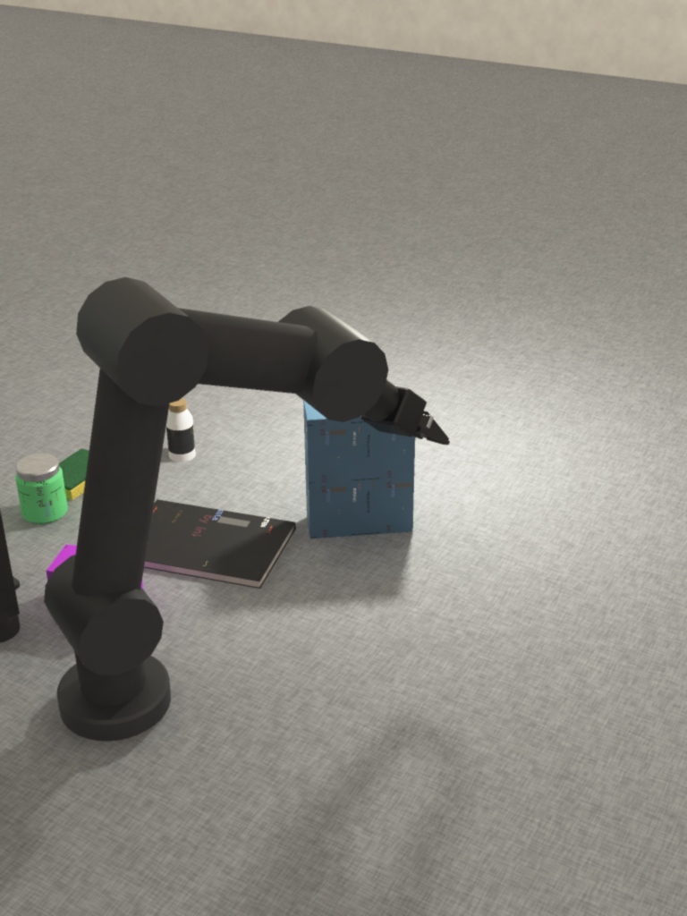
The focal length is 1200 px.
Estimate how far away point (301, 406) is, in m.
2.24
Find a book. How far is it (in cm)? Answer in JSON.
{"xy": [215, 543], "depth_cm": 183.6}
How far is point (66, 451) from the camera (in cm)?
210.5
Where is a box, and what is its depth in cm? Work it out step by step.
Position in the image: (356, 478)
Edge pixels: (305, 469), (414, 466)
Size in pixels = sqrt((414 - 305)^2 + (469 - 466)^2) = 109 px
True size: about 16.6 cm
Depth = focal length * true size / size in pixels = 1200 * 16.6 / 109 = 182.8 cm
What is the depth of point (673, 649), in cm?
163.4
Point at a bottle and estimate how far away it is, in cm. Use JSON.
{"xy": [180, 432], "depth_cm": 204.1}
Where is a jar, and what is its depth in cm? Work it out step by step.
Position in the image: (40, 488)
Edge pixels: (35, 453), (46, 522)
Size in pixels = sqrt((46 - 35)^2 + (522 - 453)^2) = 70 px
True size: about 11.0 cm
Depth = focal length * true size / size in pixels = 1200 * 11.0 / 70 = 188.6 cm
